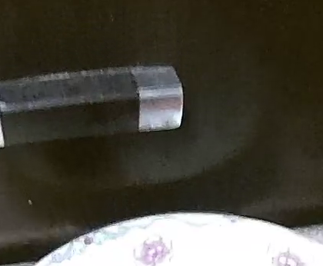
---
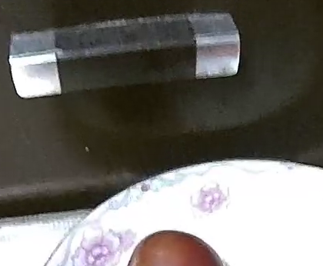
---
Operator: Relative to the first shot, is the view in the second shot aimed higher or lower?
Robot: Lower.
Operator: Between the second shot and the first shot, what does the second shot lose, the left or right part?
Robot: Right.
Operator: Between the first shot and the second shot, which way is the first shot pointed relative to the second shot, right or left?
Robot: Right.
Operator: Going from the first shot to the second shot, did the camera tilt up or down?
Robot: Down.
